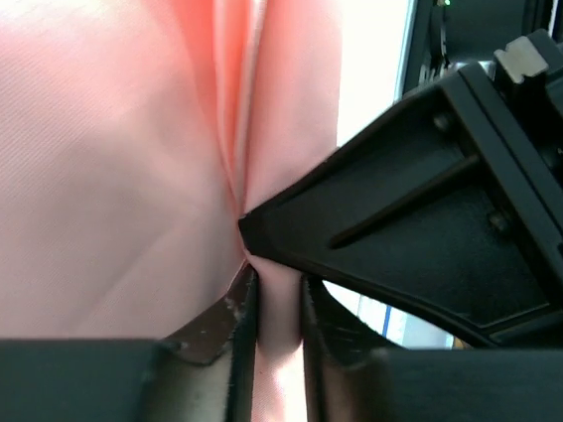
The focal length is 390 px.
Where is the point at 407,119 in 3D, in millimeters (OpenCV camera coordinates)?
(35, -25, 108)

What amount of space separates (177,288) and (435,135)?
0.088m

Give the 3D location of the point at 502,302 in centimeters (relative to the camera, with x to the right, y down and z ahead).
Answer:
(5.5, 2.3, 9.6)

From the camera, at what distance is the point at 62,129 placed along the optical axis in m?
0.085

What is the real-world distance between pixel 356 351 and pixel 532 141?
65 mm

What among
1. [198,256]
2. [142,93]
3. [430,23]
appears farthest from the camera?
[430,23]

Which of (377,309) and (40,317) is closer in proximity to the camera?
(40,317)

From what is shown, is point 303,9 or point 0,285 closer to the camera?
point 0,285

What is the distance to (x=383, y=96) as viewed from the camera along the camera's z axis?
0.829 feet

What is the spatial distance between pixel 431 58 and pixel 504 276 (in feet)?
0.830

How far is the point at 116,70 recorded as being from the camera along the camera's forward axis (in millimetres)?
93

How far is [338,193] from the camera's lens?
0.121 meters

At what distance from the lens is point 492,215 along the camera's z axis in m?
0.099

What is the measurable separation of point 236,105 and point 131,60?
42 mm

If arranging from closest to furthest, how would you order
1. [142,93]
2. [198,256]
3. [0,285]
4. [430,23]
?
[0,285]
[142,93]
[198,256]
[430,23]

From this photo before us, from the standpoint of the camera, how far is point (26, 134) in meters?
0.079

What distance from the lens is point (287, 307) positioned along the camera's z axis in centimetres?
13.5

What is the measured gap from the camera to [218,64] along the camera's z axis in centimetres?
12.2

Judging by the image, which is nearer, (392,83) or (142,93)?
(142,93)

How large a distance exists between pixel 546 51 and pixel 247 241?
0.321ft

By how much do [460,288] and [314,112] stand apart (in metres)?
0.072

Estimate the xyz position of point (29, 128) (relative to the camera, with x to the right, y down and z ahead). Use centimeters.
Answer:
(-5.2, -1.7, 7.9)

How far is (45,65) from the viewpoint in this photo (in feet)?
0.262
